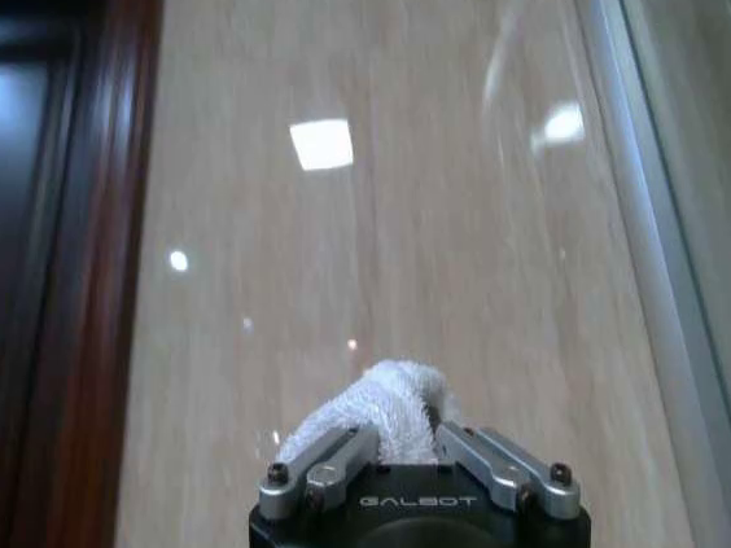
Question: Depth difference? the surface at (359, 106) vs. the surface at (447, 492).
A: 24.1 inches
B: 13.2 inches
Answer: B

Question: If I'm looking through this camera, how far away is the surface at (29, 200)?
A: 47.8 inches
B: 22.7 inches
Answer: B

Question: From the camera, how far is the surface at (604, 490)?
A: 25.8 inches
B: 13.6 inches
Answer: B

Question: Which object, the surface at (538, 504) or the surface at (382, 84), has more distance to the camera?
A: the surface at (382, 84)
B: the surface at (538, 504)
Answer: A

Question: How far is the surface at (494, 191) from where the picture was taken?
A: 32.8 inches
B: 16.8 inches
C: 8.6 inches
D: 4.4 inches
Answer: B

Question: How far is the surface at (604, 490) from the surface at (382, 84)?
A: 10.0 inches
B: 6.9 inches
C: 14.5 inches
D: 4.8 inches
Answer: C

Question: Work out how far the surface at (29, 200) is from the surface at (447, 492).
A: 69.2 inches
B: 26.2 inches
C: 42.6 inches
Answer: B

